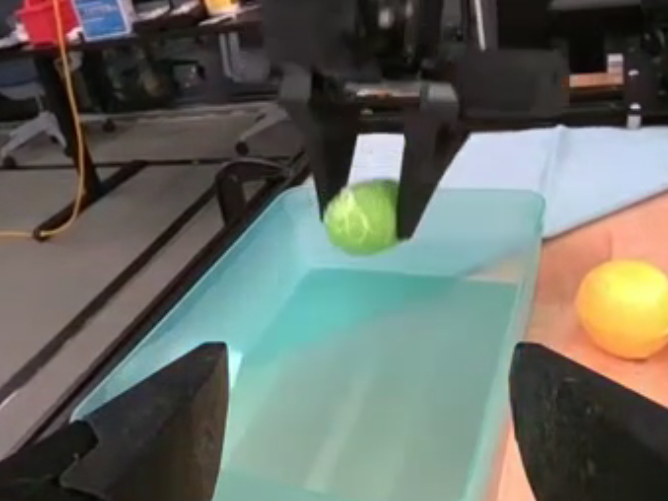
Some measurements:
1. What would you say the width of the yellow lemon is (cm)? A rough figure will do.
5 centimetres.
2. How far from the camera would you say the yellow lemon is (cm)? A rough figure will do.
34 centimetres.
